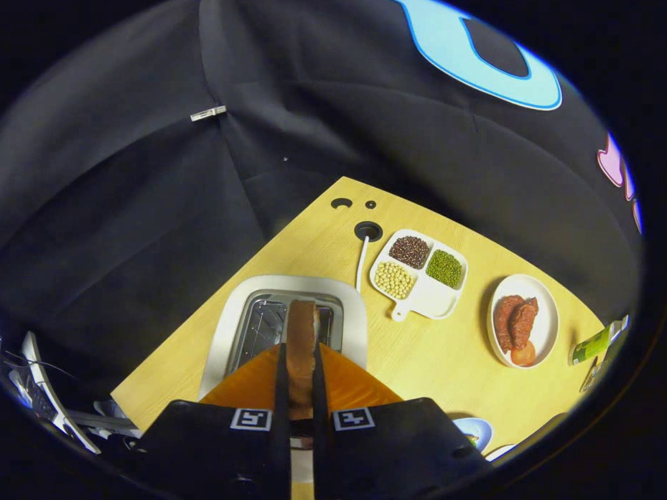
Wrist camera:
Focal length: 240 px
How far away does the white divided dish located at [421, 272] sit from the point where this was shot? 38.1 cm
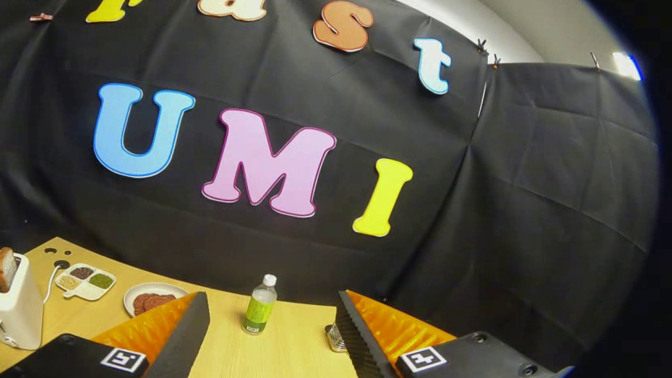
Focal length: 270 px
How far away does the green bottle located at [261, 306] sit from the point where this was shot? 55.3 cm
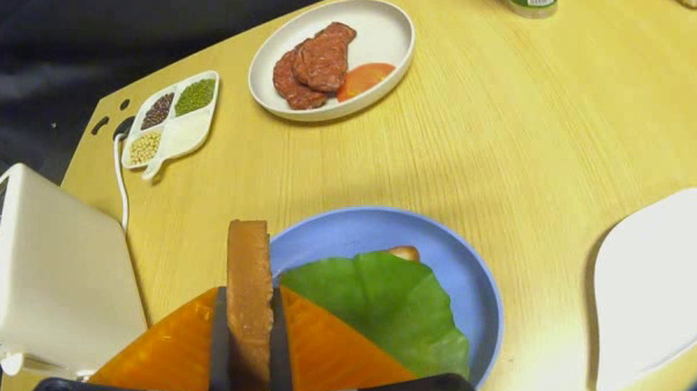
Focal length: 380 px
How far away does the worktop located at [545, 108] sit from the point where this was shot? 29.8 cm
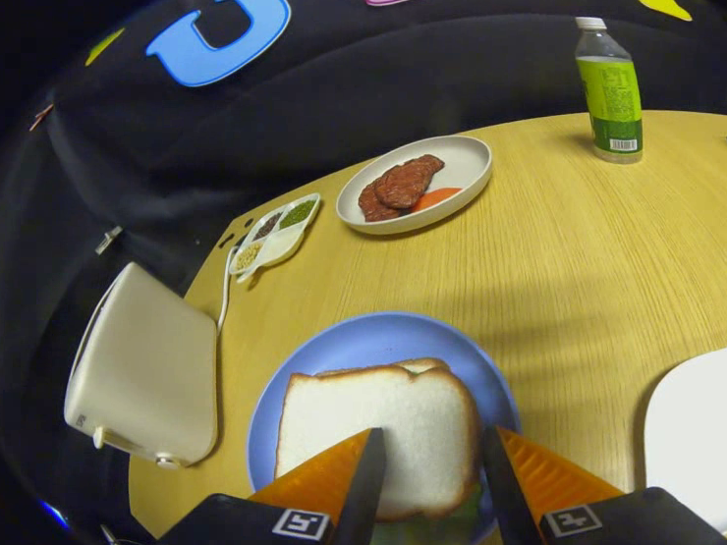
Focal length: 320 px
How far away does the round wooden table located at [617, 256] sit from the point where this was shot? 19.0 cm
